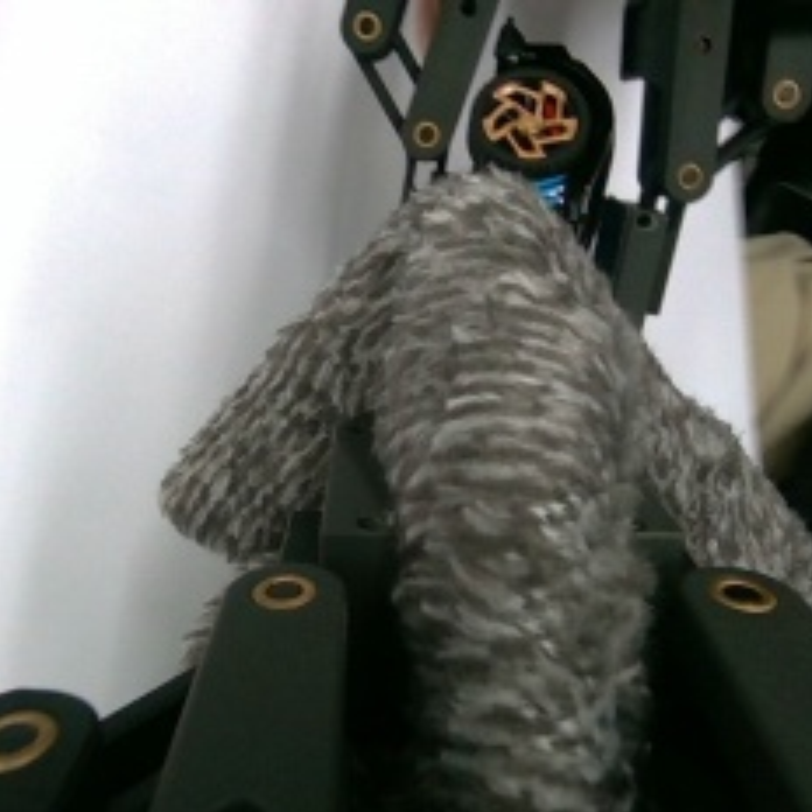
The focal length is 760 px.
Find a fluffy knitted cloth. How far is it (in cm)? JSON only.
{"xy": [463, 337], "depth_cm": 8.0}
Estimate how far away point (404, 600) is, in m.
0.07
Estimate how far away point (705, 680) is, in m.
0.06
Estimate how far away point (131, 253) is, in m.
0.22
